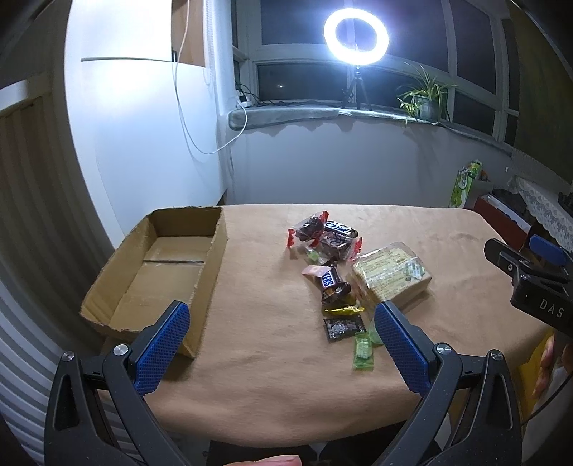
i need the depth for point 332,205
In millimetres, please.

That's 497 millimetres.

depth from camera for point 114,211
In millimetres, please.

It's about 292 millimetres away.

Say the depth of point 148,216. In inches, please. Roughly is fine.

Its depth is about 15 inches.

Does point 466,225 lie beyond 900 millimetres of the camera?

no

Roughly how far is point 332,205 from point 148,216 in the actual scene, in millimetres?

My estimate is 401 millimetres.

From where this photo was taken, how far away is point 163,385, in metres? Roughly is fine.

Approximately 0.19 metres.

